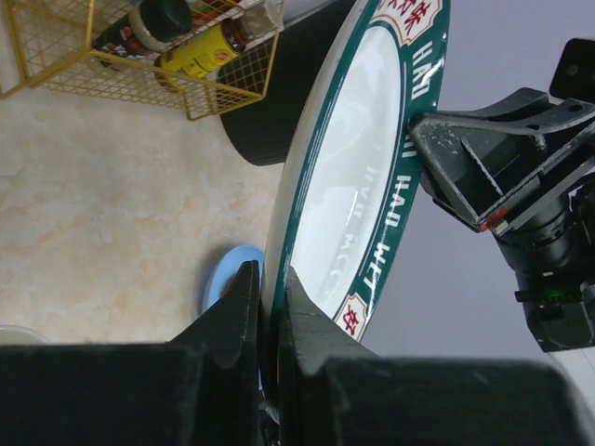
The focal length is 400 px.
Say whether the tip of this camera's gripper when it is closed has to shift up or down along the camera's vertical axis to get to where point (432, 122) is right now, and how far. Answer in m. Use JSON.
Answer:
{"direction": "up", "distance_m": 0.078}

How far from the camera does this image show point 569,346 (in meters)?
0.352

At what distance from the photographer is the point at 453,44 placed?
806 millimetres

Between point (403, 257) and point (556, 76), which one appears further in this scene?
point (403, 257)

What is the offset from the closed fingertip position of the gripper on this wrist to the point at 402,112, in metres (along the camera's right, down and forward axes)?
(0.069, -0.081, 0.079)

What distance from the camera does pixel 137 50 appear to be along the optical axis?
1.130 feet

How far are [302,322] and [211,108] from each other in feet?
1.611

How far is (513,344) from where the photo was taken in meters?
0.799

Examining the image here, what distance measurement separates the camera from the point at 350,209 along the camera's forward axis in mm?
206

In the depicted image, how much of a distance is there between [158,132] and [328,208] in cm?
37.0

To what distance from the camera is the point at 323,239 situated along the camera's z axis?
0.186 meters

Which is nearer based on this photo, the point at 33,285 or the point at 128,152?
the point at 33,285

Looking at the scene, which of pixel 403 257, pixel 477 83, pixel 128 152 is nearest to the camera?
pixel 128 152

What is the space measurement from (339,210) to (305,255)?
0.036m

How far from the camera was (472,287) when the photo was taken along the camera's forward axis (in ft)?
2.702

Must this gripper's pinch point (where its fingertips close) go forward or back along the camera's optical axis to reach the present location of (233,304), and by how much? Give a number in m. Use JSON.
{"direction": "back", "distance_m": 0.051}

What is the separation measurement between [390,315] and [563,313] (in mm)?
571

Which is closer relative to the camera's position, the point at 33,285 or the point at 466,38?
the point at 33,285

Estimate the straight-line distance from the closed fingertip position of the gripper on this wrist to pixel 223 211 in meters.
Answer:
0.445

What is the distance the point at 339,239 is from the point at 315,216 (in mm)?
32

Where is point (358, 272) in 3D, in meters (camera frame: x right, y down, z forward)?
(0.033, 0.027, 0.223)

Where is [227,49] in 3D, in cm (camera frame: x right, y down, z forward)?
(-7.2, -17.7, 40.5)

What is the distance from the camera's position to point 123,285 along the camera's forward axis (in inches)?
15.84

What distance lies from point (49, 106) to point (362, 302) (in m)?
0.337

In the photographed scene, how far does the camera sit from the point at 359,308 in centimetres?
22.6

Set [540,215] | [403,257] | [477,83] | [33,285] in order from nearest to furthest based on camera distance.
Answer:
[540,215], [33,285], [477,83], [403,257]

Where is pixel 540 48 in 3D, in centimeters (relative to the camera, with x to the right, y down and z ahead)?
(43.5, -31.3, 74.7)
